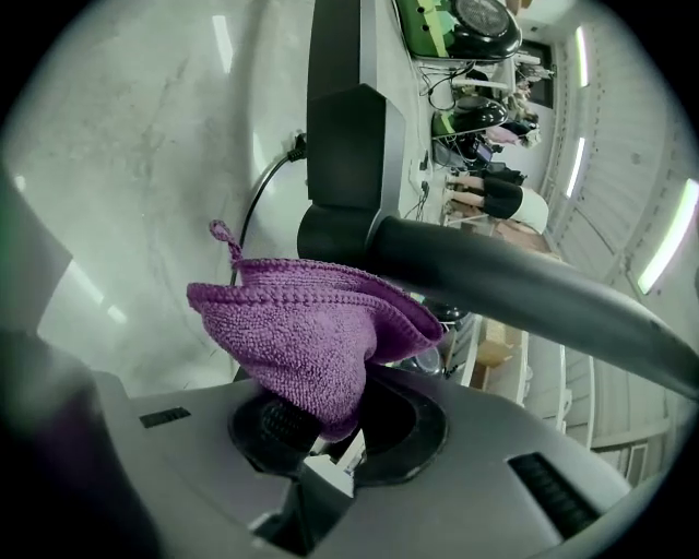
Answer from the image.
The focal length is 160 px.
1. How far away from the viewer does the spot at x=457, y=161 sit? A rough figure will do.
Its depth is about 724 millimetres.
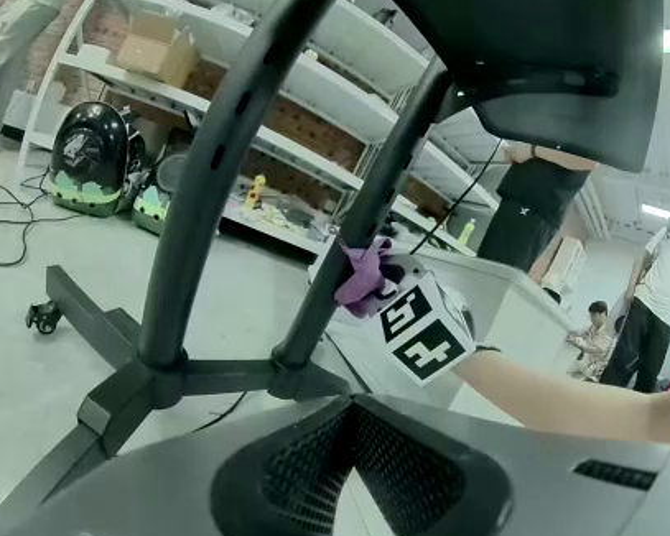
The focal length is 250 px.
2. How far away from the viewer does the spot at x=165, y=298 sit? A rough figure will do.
Its depth is about 221 millimetres.
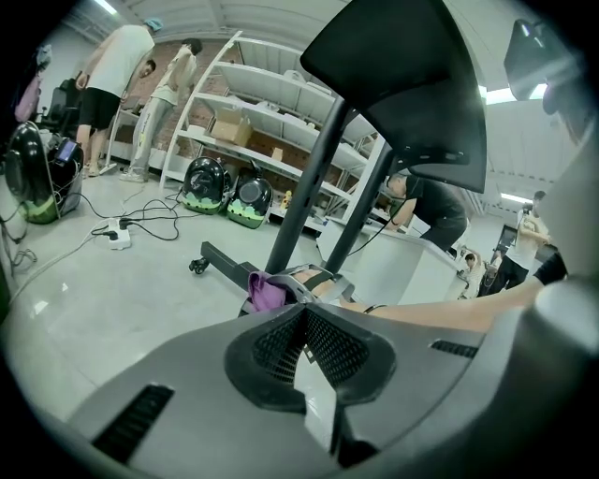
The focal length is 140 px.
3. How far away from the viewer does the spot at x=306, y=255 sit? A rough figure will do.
Its depth is about 1055 millimetres.
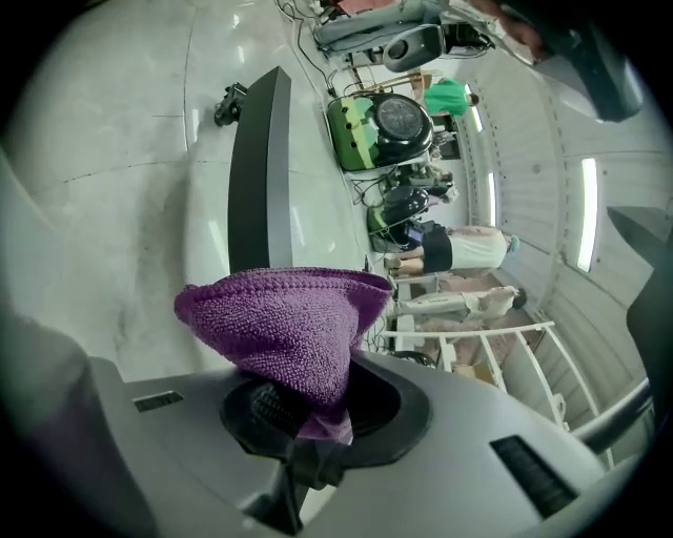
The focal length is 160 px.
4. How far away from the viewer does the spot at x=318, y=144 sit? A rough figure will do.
Its depth is about 434 millimetres.
